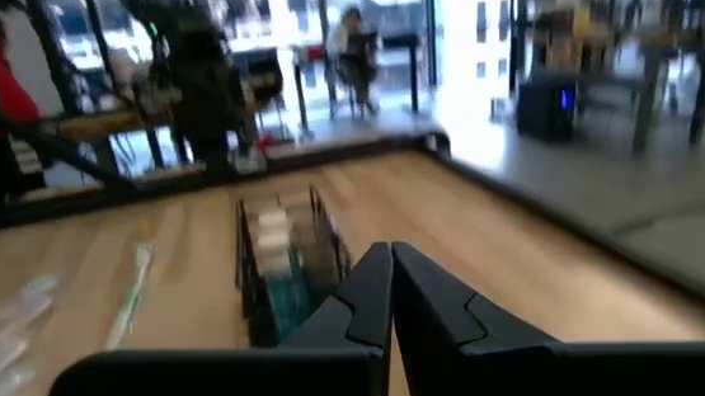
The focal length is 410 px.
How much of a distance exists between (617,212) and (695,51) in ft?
4.882

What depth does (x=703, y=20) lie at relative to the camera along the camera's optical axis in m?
2.666

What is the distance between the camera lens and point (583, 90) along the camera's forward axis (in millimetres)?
3025

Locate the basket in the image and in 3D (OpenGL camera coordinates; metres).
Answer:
(287, 273), at (-0.047, -0.055, -0.302)

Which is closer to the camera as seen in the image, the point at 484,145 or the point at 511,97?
the point at 484,145

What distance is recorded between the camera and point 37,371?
340mm

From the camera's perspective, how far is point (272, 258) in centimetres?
30.4

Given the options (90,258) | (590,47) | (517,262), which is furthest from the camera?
(590,47)

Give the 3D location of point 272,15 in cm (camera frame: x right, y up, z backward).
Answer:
(-77.7, 177.2, -400.3)

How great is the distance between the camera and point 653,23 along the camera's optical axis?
9.856 ft

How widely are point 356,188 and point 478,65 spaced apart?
4164 millimetres

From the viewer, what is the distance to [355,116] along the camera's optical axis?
3.986 m

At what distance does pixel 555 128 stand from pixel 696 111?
953mm

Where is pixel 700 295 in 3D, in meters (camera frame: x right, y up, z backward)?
(0.294, -0.082, -0.343)

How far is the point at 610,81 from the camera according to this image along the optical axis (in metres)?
2.824

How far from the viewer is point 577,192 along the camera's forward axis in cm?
230.9

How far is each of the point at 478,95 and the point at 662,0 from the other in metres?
1.637

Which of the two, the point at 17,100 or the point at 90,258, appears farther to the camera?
the point at 17,100
